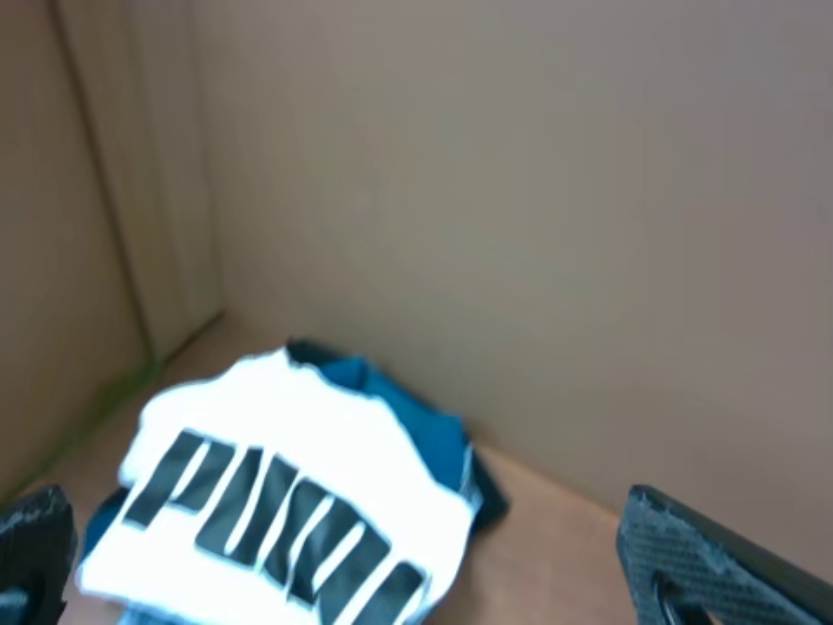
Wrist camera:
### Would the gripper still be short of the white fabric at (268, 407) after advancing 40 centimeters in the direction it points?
no

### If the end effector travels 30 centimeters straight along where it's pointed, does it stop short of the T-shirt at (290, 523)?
no

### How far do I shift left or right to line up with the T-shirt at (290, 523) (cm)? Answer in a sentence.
My estimate is 4 centimeters to the left.

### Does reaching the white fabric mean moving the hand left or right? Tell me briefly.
Going by the photo, left.

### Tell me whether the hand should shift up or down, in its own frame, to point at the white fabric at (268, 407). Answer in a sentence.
Go down.

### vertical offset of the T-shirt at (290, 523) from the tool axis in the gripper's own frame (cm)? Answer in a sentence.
Go 23 centimeters down.

